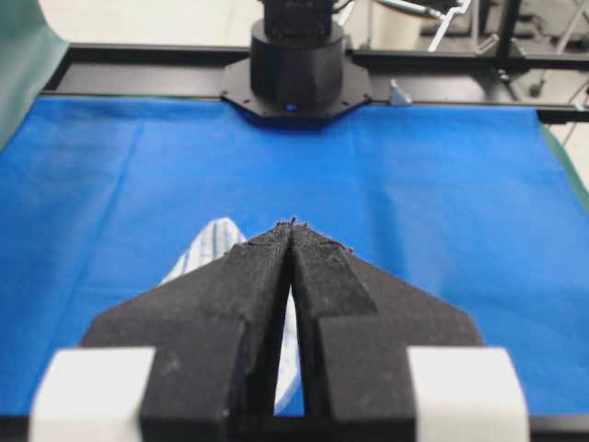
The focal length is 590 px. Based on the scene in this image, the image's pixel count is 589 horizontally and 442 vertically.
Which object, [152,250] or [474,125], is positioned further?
[474,125]

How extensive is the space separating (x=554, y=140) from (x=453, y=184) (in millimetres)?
168

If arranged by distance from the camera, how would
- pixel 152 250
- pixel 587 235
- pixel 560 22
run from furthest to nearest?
pixel 560 22 > pixel 587 235 > pixel 152 250

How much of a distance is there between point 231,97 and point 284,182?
0.562 feet

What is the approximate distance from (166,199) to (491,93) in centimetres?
47.8

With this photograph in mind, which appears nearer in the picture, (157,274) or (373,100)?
(157,274)

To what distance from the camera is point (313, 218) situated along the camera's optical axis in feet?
2.060

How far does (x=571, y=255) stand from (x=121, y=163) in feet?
1.649

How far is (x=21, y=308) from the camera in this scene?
9.9 centimetres

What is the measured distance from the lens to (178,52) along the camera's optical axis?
2.904 feet

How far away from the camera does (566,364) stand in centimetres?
8.7

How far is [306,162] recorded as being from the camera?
69.6 centimetres

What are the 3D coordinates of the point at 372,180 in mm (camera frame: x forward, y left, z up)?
(675, -102, 42)

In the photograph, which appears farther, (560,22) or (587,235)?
(560,22)

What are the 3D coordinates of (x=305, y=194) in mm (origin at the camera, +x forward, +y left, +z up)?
(657, -23, 25)

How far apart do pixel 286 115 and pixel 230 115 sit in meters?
0.076

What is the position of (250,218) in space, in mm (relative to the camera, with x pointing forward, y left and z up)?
(628, 36, -2)

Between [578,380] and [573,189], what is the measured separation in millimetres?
651

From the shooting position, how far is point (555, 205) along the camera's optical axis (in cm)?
64.5

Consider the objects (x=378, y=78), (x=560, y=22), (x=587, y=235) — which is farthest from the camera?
(x=560, y=22)

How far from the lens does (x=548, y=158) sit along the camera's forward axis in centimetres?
70.7

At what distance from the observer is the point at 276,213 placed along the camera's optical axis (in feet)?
2.080

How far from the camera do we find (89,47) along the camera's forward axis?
2.938 ft
